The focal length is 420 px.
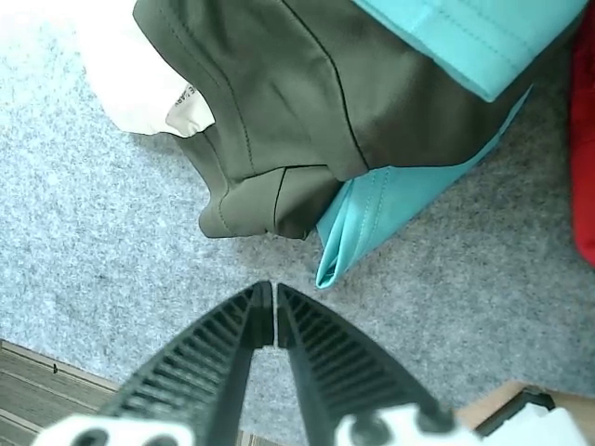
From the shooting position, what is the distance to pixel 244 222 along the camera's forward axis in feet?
0.657

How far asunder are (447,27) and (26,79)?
24.8cm

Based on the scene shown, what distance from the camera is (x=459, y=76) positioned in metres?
0.128

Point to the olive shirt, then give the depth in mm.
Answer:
(306, 94), 168 mm

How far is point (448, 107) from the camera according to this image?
14.3cm

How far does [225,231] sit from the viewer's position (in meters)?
0.208

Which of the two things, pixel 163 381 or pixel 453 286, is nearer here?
pixel 163 381

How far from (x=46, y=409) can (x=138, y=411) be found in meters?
1.225

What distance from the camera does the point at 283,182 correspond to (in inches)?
7.58

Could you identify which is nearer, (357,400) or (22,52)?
(357,400)

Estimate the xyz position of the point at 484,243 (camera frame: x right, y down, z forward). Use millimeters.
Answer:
(92, 12, 199)

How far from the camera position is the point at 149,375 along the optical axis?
9.2cm

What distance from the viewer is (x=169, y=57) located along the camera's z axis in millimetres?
167

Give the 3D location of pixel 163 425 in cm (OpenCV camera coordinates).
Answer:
(-2.2, 3.7, 7.6)

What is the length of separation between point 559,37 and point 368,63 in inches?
2.25

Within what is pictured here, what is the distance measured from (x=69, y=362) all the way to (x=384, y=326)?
0.210 metres

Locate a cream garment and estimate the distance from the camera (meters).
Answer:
(120, 64), 0.197 meters

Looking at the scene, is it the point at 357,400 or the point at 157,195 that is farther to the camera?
the point at 157,195

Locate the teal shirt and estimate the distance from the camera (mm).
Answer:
[465,37], 124 mm

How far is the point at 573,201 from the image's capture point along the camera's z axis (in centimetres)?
18.4
